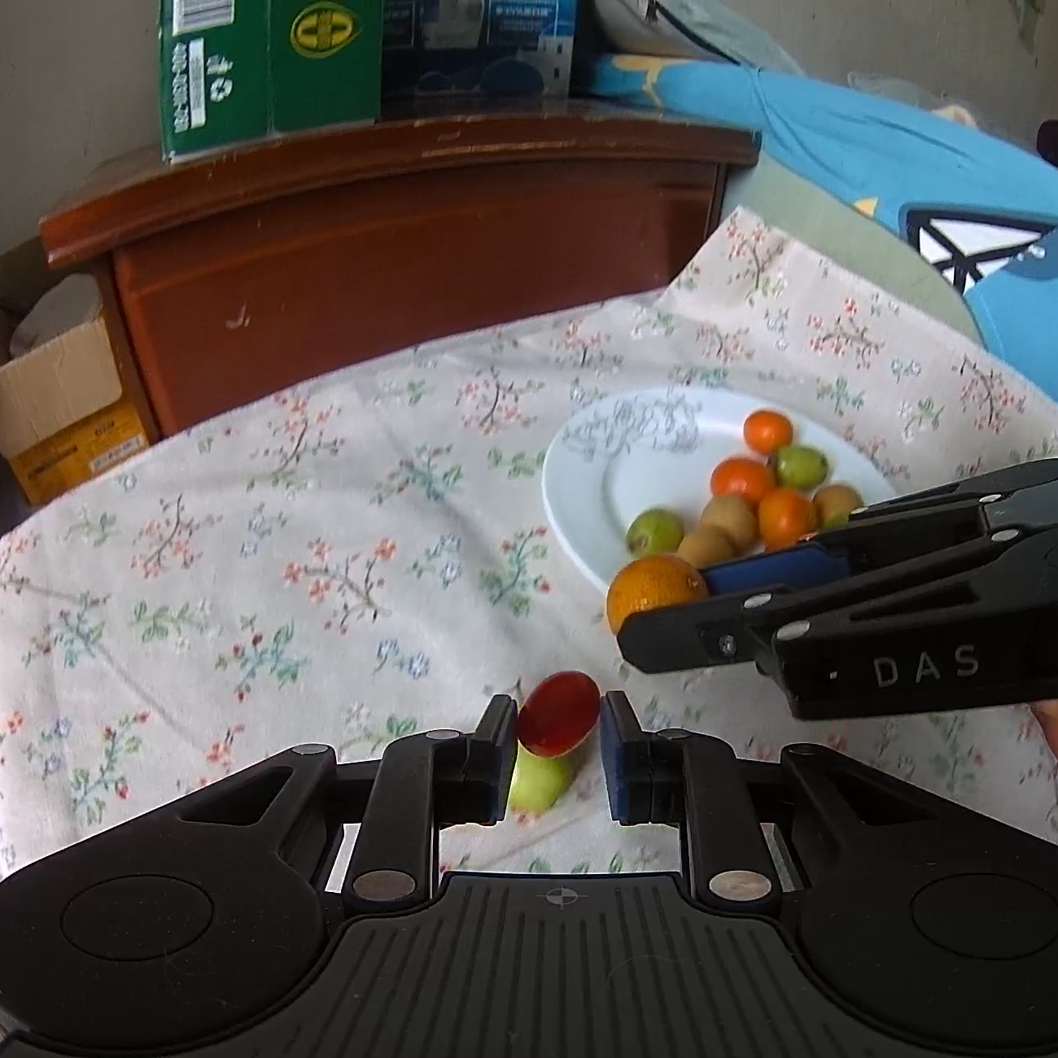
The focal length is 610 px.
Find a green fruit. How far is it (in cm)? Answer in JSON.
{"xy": [659, 531], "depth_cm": 26.1}
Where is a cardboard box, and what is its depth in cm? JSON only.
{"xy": [261, 93], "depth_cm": 20.0}
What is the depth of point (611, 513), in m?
0.295
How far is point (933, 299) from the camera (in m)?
0.332
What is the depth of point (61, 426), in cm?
33.7
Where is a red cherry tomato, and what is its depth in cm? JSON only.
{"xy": [555, 718], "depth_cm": 15.2}
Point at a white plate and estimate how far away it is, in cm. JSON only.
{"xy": [632, 453], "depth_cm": 33.0}
